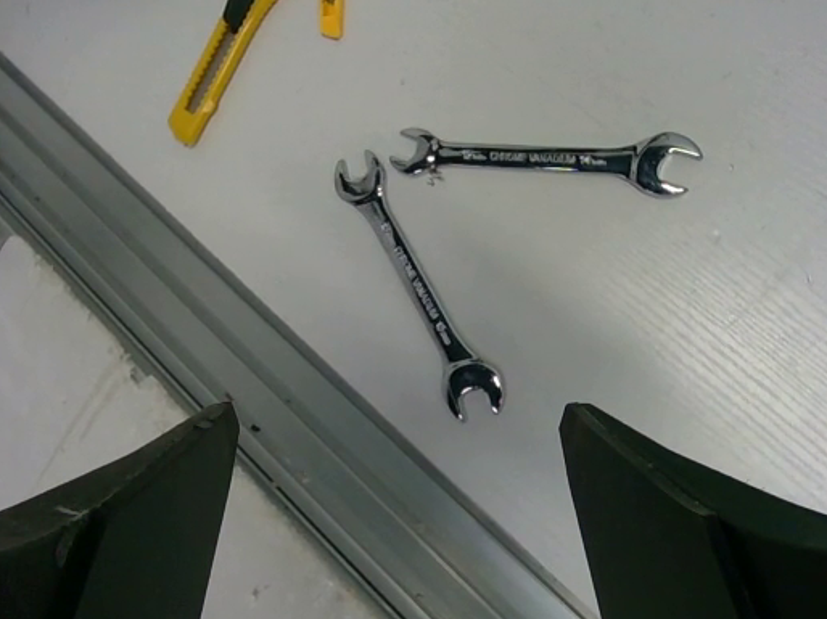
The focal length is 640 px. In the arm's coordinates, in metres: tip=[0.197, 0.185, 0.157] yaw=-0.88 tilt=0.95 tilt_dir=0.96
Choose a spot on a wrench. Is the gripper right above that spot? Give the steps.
Wrench: pixel (467, 375)
Spot straight below the gripper: (524, 385)
Gap right in the image ≈ -0.028 m
Gap up in the image ≈ 0.006 m
Image right, in the arm's axes = (cos(yaw), sin(yaw)) = (cos(-0.88), sin(-0.88)) = (0.637, -0.771)
Image up, in the arm's axes = (-sin(yaw), cos(yaw)) = (0.771, 0.637)
Move = gap right × image right + gap up × image up = -0.028 × (0.637, -0.771) + 0.006 × (0.771, 0.637) = (-0.013, 0.025) m
New position = tip + move = (0.197, 0.185) + (-0.013, 0.025) = (0.184, 0.210) m
Distance to move = √((-0.013)² + 0.025²) = 0.028 m
Lined up (within 0.02 m)? 0.028 ≥ 0.02, so no
